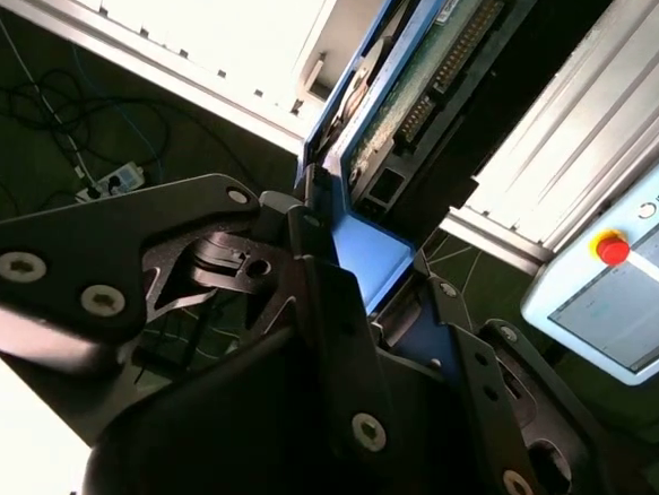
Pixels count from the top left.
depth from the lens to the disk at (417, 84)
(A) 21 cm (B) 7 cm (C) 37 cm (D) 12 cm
D
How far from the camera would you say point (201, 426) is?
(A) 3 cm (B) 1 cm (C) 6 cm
C
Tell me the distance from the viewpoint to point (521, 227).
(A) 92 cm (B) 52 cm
B
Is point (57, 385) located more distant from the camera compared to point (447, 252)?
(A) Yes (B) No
B
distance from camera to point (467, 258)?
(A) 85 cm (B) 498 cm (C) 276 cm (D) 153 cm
D
